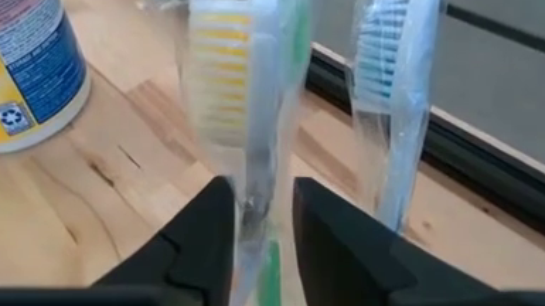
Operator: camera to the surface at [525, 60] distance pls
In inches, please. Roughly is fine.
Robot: Its depth is about 66 in.
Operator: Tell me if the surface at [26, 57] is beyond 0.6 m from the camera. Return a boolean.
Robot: false
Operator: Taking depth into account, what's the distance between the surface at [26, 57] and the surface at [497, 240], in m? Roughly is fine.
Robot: They're about 0.28 m apart.
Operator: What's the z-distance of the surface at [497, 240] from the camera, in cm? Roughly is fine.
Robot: 25 cm from the camera.
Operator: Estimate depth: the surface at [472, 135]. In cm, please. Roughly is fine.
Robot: Maybe 28 cm.
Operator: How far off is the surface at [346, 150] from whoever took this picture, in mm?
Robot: Estimated at 296 mm.
